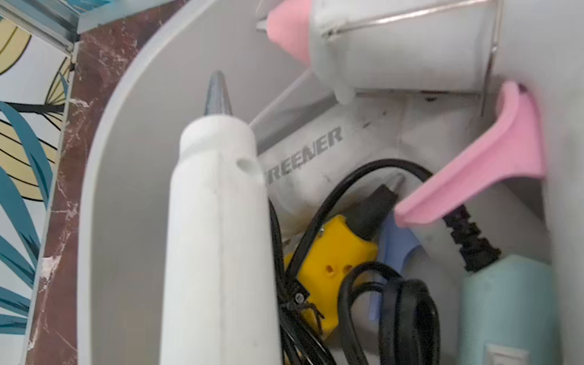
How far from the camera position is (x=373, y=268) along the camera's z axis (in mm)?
160

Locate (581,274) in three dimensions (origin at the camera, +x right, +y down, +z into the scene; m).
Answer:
(0.066, 0.021, 0.104)

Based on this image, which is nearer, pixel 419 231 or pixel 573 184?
pixel 573 184

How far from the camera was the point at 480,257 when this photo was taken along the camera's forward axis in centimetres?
13.2

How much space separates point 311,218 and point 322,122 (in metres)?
0.04

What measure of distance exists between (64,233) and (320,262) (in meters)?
0.25

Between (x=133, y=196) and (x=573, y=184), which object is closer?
(x=573, y=184)

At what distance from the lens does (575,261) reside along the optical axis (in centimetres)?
10.6

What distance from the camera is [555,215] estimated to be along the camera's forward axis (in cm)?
11.4

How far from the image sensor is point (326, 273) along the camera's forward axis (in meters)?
0.16

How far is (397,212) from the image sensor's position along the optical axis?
0.13m

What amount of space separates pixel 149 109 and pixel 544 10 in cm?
13.9

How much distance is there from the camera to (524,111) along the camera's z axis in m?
0.12

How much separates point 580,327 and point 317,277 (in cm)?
8.2

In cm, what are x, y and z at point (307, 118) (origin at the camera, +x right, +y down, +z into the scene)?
(0.5, -3.0, 21.0)

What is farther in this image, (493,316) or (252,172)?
(493,316)

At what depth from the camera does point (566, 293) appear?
0.349 ft

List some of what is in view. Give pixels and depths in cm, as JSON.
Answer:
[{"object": "smaller white gun", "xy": [319, 154], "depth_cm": 17.7}, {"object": "storage box", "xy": [114, 196], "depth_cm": 16.7}, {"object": "big white glue gun", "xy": [444, 5], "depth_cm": 12.9}]
